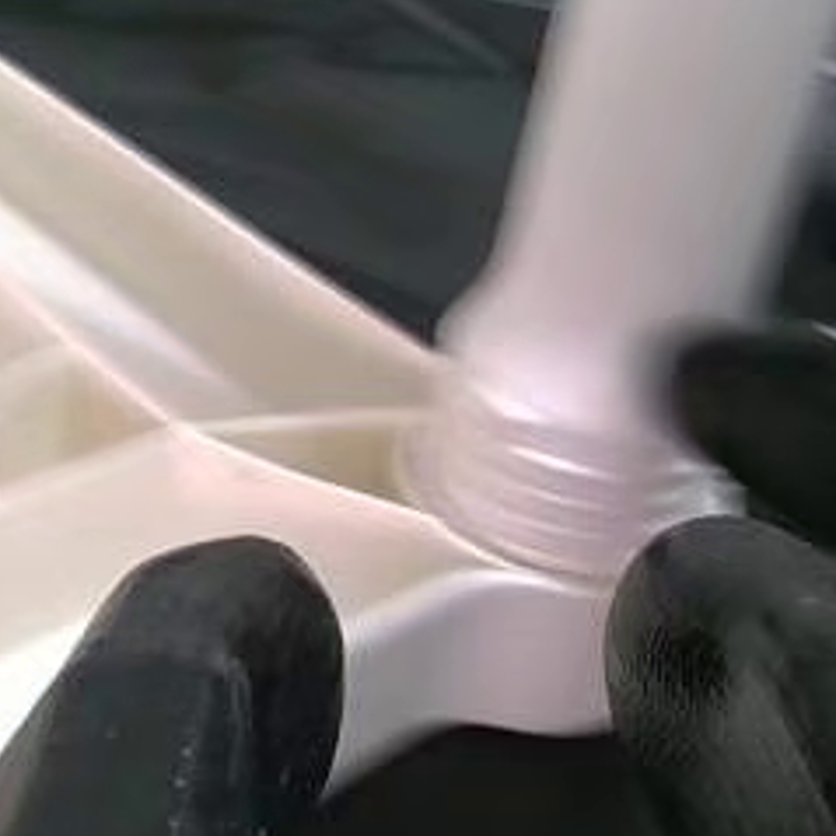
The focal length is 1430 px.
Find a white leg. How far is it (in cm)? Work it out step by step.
Location: (641, 232)
Edge pixels: (552, 46), (798, 126)
Size in the image = √((798 - 552)² + (126 - 46)²) = 259 px
Physical size ≈ 3.7 cm
Depth = focal length · physical size / size in the image = 1430 · 3.7 / 259 = 20.4 cm
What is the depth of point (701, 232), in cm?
20.7
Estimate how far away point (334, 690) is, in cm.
9.9
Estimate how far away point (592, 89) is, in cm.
20.4
